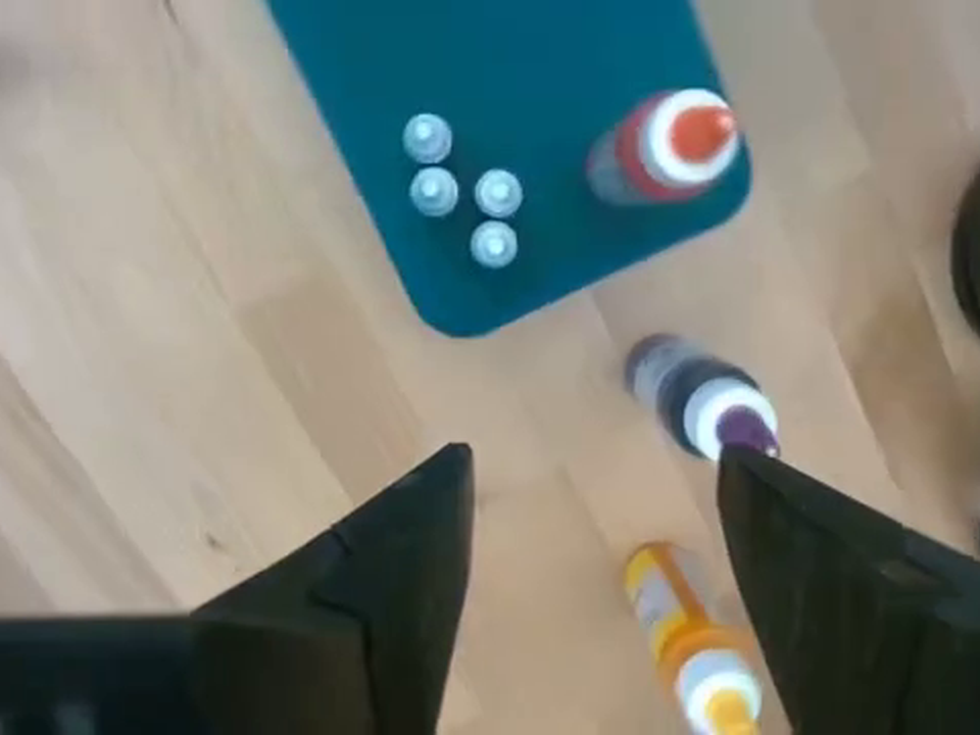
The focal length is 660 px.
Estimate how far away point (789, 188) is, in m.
0.297
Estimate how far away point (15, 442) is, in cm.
28.5
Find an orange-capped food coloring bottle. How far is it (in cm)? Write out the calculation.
Pixel: (697, 644)
Opposite edges: (654, 656), (728, 627)
Span in pixels = sqrt((728 - 654)^2 + (656 - 627)^2) = 79 px
Physical span ≈ 3.1 cm
Distance = focal length * physical span / span in pixels = 660 * 3.1 / 79 = 25.9 cm
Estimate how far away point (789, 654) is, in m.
0.082
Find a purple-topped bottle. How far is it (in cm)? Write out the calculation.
Pixel: (709, 405)
Opposite edges: (671, 434), (738, 368)
Span in pixels = sqrt((738 - 671)^2 + (434 - 368)^2) = 94 px
Physical span ≈ 3.3 cm
Distance = focal length * physical span / span in pixels = 660 * 3.3 / 94 = 23.2 cm
